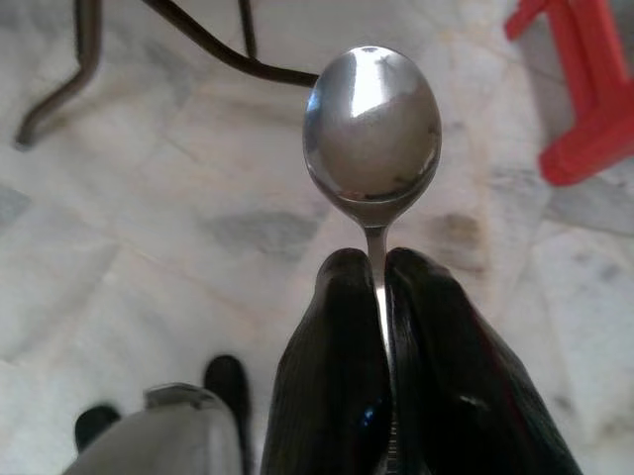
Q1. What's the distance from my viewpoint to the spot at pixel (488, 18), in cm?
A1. 82 cm

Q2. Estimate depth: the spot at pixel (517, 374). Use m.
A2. 0.06 m

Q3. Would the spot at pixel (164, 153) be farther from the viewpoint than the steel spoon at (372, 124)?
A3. Yes

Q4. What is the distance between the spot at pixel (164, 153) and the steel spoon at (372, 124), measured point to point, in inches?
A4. 27 in

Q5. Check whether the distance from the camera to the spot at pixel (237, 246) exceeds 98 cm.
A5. No

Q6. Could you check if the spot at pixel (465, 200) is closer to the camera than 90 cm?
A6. Yes

